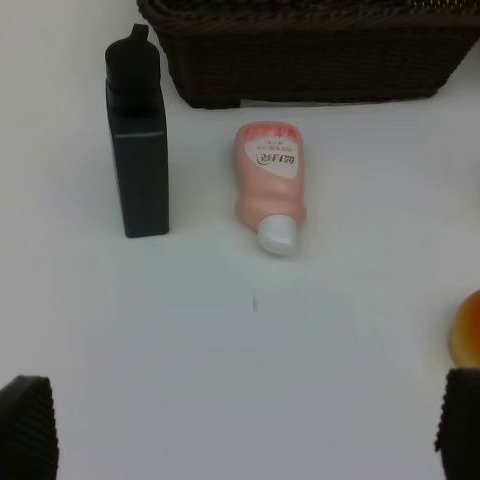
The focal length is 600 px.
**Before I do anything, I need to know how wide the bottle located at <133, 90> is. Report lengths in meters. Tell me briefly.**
From the image, the width of the bottle located at <133, 90> is estimated at 0.033 meters.

